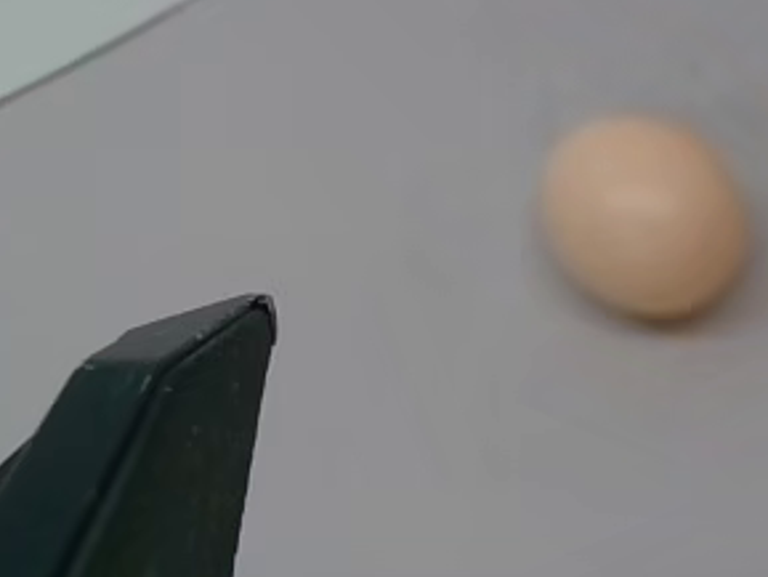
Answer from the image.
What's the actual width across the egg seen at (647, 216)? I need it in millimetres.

42 millimetres

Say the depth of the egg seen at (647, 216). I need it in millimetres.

206 millimetres

